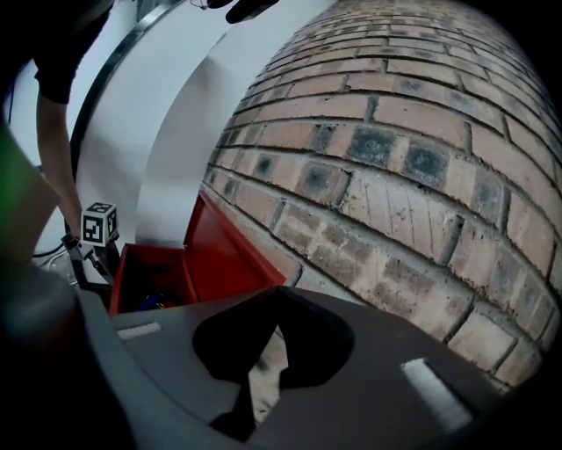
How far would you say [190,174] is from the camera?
0.365 metres

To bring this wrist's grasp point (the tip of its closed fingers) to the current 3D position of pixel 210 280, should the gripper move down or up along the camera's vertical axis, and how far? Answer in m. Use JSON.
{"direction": "down", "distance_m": 0.076}

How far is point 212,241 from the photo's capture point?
0.945 ft

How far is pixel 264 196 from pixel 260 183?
0.093ft

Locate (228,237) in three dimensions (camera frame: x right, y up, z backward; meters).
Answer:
(-0.104, -0.030, -0.251)

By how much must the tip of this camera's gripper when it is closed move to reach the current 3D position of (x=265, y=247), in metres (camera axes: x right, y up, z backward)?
(-0.016, 0.016, -0.085)

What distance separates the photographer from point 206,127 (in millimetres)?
331

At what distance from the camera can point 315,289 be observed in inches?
5.50

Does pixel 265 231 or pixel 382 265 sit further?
pixel 265 231

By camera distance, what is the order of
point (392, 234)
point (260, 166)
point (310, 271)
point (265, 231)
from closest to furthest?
1. point (392, 234)
2. point (310, 271)
3. point (265, 231)
4. point (260, 166)

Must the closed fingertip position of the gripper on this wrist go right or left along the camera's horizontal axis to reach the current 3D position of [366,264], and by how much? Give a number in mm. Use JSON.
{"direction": "right", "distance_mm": 90}

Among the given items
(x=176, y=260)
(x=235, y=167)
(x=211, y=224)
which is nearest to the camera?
(x=235, y=167)

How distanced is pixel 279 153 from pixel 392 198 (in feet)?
0.550

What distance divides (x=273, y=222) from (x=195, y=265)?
0.290 meters

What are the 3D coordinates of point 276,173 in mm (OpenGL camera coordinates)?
(-8, 74, -195)

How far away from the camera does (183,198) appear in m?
0.380

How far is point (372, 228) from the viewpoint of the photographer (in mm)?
114

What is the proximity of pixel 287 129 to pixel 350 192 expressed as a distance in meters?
0.152

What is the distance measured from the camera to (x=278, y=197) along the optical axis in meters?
0.187

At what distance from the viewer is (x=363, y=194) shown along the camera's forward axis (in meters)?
0.121

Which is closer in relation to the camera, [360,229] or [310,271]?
[360,229]

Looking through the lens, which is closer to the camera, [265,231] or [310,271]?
[310,271]

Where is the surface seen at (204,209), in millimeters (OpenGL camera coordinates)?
(-221, 37, -348)

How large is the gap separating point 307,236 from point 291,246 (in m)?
0.025

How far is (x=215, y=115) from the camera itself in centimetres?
32.8

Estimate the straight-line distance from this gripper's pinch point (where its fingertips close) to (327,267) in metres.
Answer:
0.064

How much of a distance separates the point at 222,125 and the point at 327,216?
449 mm
